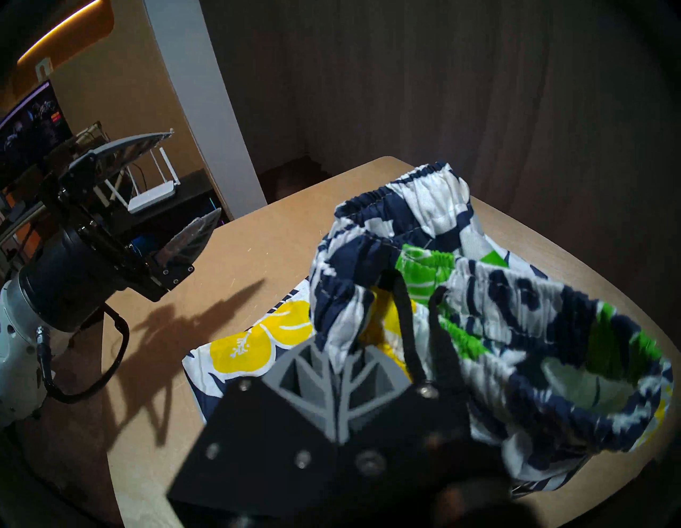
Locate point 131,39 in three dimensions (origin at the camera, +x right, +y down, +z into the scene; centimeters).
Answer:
(-116.3, -126.0, 106.4)

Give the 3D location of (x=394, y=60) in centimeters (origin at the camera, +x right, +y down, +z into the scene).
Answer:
(23.3, -81.9, 95.0)

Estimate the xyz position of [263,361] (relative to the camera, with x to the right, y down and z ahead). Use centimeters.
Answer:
(-7.3, 9.8, 25.0)

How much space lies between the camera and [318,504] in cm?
4.1

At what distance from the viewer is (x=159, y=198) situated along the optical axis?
91.5 cm

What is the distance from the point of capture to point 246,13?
4.635 ft

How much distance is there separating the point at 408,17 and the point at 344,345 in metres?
1.17

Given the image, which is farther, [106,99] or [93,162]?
[106,99]

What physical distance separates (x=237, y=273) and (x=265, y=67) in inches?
78.15

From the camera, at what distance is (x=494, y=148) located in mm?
801

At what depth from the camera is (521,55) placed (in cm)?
56.7

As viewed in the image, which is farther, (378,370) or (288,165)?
(288,165)

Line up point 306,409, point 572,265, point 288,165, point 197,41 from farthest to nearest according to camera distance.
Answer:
point 288,165 → point 197,41 → point 572,265 → point 306,409

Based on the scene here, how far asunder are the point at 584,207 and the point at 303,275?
32.83 inches

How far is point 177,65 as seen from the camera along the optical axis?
87.8 centimetres

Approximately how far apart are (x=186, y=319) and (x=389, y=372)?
1.050ft

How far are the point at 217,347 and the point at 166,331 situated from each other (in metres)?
0.10

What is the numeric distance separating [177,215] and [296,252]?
2.592 feet

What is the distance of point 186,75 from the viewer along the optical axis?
3.020 ft

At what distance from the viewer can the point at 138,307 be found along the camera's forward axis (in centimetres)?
34.7

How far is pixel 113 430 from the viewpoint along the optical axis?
0.740 ft

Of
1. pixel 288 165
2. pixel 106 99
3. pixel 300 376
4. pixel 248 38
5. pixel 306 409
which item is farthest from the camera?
pixel 288 165

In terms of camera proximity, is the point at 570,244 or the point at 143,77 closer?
the point at 570,244
